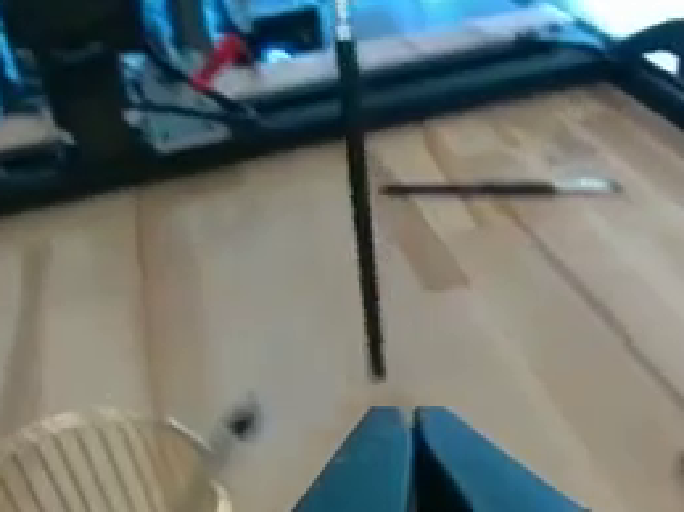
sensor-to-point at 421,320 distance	41.8 centimeters
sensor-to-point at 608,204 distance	48.7 centimeters
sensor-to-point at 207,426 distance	37.3 centimeters
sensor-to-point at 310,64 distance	70.1 centimeters
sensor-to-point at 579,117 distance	58.4 centimeters
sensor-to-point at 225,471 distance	34.8 centimeters
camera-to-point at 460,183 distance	52.3 centimeters
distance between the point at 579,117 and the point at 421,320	24.0 centimeters
